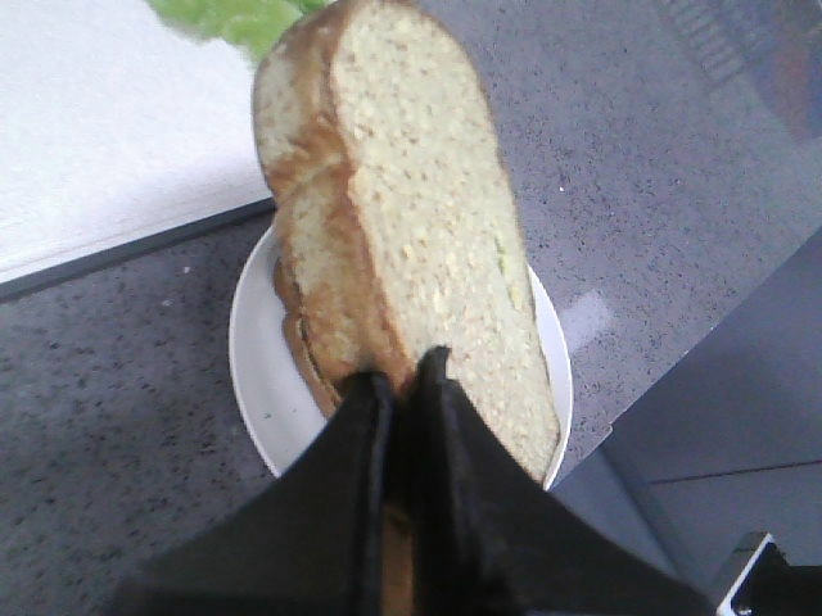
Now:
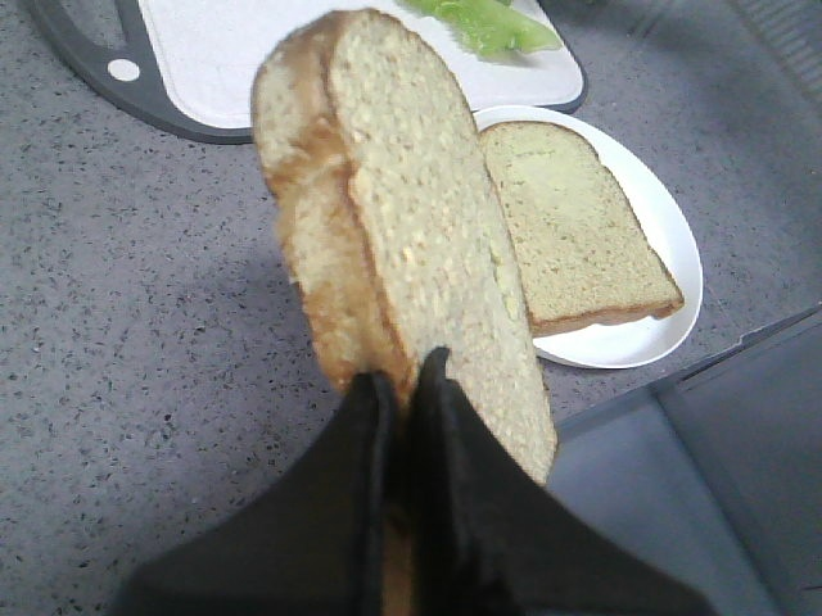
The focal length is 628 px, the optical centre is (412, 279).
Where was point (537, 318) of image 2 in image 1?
hidden
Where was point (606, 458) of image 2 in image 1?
hidden
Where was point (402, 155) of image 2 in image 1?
moved
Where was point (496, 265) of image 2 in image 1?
moved
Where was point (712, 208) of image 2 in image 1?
[576, 257]
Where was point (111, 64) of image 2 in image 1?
out of view
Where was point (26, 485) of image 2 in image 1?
out of view
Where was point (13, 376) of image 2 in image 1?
out of view
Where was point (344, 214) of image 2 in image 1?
moved
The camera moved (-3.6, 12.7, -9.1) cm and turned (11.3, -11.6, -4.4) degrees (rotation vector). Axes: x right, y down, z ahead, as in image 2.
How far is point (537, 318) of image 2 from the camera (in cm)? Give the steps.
Match in image 1: hidden, so can't triangulate
Depth ≈ 32.8 cm
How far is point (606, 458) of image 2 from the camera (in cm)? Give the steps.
Match in image 1: hidden, so can't triangulate
Depth ≈ 130.0 cm
